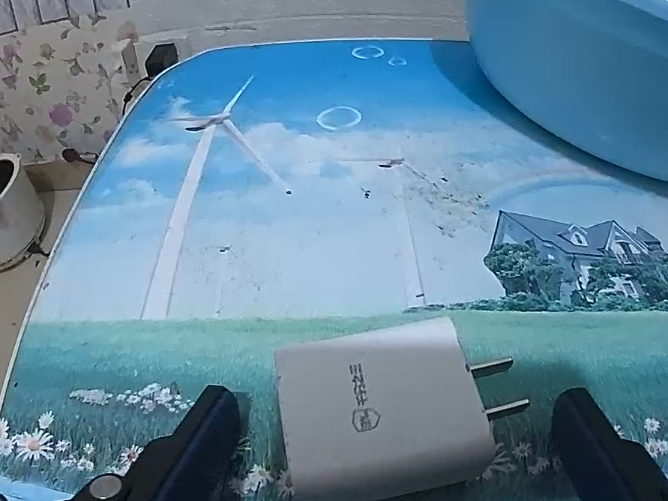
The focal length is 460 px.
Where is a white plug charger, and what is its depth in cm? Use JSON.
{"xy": [385, 412], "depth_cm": 9.6}
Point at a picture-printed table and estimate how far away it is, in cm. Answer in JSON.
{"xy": [316, 217], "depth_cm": 16.9}
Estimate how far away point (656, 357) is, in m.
0.135
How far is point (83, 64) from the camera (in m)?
0.702
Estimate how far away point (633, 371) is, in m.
0.131
